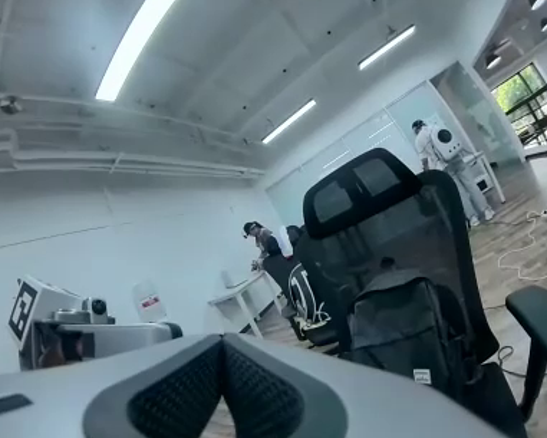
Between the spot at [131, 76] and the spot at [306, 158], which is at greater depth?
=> the spot at [306, 158]
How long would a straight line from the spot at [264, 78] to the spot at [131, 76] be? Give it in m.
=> 2.35 m
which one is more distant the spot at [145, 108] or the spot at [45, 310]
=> the spot at [145, 108]
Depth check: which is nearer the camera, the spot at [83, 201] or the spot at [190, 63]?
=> the spot at [83, 201]
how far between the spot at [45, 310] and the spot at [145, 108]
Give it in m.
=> 3.69 m
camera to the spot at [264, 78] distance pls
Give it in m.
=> 3.69 m
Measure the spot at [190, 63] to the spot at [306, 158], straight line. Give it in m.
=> 3.18 m
